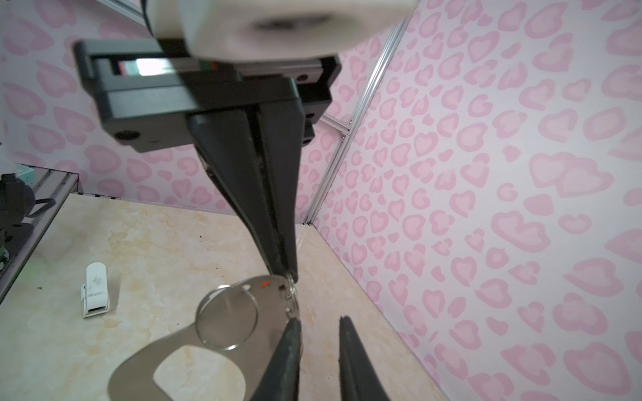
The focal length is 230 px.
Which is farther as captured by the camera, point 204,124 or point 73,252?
point 73,252

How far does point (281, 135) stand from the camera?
9.7 centimetres

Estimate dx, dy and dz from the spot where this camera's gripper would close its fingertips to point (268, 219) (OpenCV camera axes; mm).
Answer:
(-22, -43, 7)

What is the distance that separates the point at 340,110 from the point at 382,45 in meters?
0.255

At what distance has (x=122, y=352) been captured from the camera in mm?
311

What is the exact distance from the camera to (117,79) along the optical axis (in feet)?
0.245

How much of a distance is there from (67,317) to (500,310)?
76.1 cm

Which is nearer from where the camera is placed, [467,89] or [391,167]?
[467,89]

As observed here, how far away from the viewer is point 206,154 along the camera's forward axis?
8.7cm

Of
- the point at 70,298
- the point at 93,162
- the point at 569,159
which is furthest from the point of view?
the point at 93,162

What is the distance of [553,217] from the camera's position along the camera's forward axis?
0.445 metres

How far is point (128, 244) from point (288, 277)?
0.519 m

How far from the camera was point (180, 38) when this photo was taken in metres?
0.084

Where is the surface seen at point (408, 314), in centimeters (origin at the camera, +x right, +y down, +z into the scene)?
(24.6, 29.4, 62.1)

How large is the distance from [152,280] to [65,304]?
109mm

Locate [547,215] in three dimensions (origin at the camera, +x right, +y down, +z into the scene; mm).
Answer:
(459, 27, 450)

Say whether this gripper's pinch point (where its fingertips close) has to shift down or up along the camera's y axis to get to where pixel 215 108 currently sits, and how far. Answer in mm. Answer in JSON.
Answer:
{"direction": "up", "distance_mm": 83}

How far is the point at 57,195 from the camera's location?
0.488 meters

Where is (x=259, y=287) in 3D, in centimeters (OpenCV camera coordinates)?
(-2.6, 3.6, 10.0)

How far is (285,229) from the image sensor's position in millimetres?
105

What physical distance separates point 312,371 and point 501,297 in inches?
16.56

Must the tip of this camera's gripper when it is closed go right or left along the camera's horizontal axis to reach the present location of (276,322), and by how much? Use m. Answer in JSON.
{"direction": "left", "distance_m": 0.019}

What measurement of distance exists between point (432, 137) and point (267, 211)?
0.683 metres

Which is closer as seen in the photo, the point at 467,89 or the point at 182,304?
the point at 182,304

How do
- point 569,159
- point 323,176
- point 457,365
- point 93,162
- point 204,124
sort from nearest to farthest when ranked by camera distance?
point 204,124 < point 569,159 < point 457,365 < point 93,162 < point 323,176

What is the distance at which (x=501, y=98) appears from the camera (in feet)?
1.783

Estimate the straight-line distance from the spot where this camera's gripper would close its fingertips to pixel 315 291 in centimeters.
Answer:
53.9
